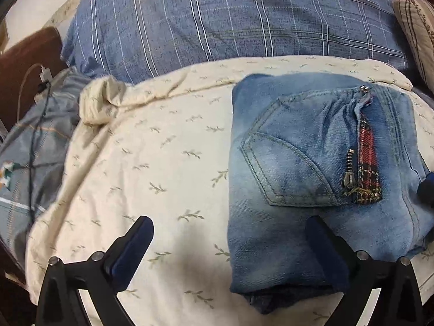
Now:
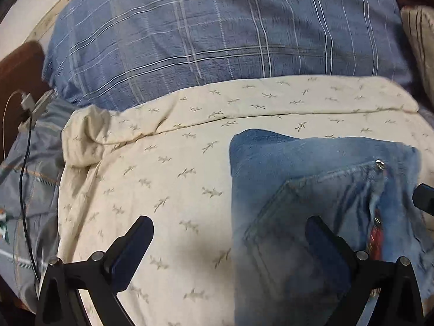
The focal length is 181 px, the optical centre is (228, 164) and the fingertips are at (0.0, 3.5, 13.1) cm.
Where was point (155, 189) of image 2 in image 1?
[163, 139]
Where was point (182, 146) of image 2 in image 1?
[191, 104]
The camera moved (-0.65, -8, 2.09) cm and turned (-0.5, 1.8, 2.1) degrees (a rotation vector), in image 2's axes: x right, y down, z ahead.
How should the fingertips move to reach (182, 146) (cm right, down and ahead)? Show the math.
Match in image 1: (191, 104)
Lens distortion: too large to triangulate
Depth by eye ≈ 27.7 cm
Right of the camera ≈ -7.2 cm
Down from the camera ≈ -2.9 cm
Offset = (right, down, depth) - fingertips = (-7.2, -2.9, 27.7) - (0.0, 3.5, 13.1) = (-7.2, -6.4, 14.6) cm
Between the fingers? no
